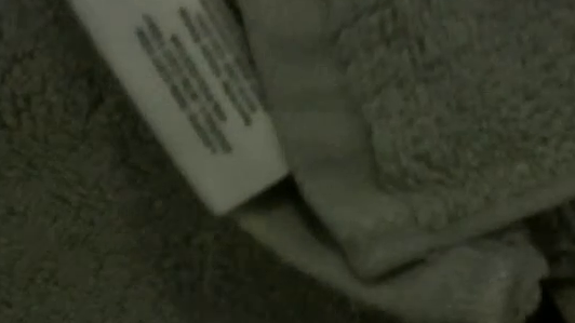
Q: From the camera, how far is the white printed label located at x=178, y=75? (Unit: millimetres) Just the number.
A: 152
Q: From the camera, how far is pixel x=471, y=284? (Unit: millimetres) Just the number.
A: 146
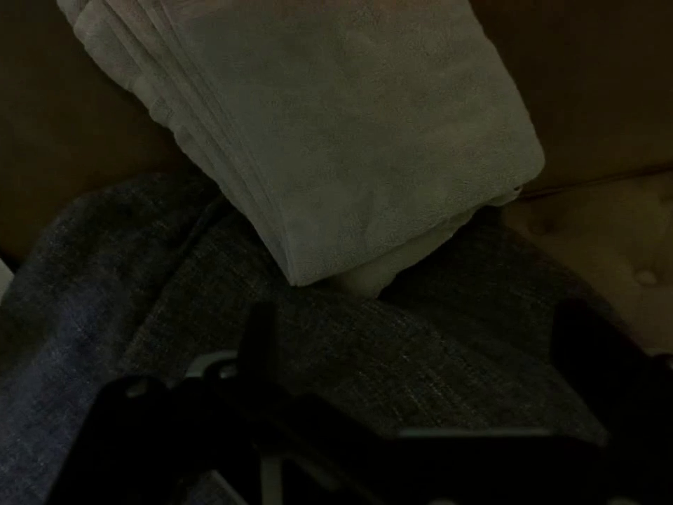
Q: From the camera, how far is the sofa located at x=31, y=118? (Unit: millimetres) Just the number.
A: 533
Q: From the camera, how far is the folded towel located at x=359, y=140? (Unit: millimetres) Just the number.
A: 447
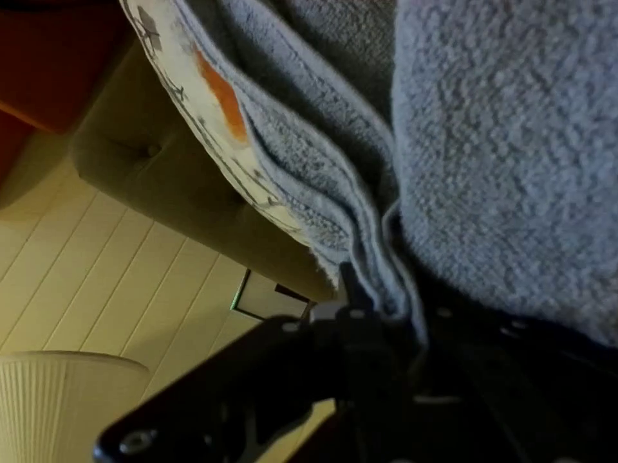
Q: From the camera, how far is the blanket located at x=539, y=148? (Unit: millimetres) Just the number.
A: 107
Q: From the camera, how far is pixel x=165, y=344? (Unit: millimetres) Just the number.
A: 1059
